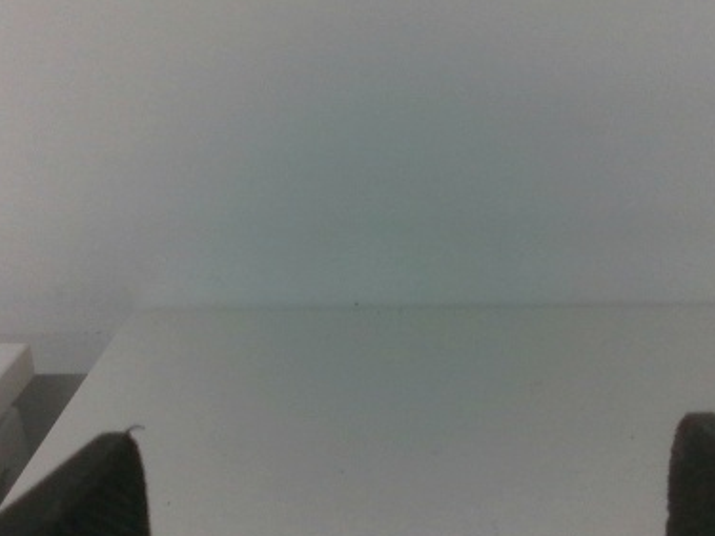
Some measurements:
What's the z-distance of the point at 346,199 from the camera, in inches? 25 inches
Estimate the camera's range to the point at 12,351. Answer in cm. 62 centimetres
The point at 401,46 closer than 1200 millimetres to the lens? Yes
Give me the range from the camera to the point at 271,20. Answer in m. 0.58 metres
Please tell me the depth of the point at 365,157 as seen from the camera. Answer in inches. 24 inches
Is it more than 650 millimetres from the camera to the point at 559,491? No
